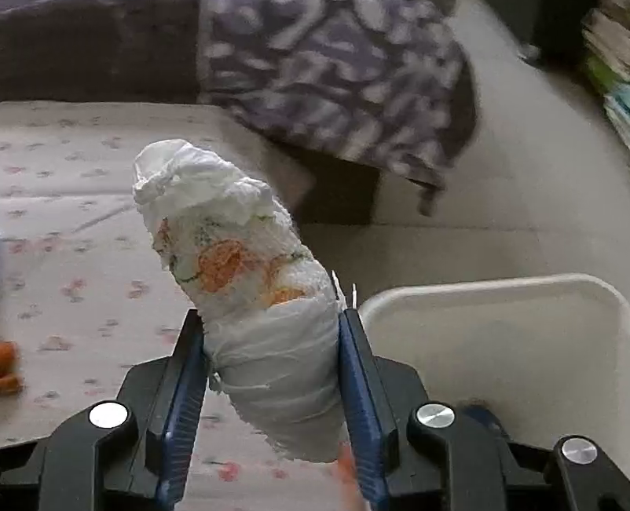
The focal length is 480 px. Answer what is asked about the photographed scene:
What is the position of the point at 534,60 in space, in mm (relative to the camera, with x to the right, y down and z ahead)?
(583, -491, 1098)

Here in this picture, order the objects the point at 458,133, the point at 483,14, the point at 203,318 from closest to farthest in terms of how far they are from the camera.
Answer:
the point at 203,318
the point at 458,133
the point at 483,14

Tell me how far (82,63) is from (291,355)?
0.453m

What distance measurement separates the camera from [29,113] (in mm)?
401

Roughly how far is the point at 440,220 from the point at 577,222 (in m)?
0.262

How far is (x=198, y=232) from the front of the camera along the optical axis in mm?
108

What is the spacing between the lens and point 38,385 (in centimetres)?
24.5

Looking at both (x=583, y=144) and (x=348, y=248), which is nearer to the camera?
(x=348, y=248)

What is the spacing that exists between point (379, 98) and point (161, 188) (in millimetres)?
386

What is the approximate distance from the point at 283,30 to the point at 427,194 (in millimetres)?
235

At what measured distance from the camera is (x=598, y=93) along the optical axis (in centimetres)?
101.7

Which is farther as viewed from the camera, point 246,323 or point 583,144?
point 583,144

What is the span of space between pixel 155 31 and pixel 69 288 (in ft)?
0.894

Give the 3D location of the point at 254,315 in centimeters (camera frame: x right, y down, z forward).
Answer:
(-1.3, 1.3, 10.5)

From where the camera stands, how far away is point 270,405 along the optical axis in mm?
105

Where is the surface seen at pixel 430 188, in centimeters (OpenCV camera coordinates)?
(12.4, -7.0, 50.5)

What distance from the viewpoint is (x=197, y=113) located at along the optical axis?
1.396 ft

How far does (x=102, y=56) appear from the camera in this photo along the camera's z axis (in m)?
0.425

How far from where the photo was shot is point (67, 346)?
26.4 centimetres

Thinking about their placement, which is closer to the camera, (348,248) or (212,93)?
(212,93)

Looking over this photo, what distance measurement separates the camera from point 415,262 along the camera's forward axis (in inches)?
26.47

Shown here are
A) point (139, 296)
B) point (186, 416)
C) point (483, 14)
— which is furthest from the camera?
point (483, 14)
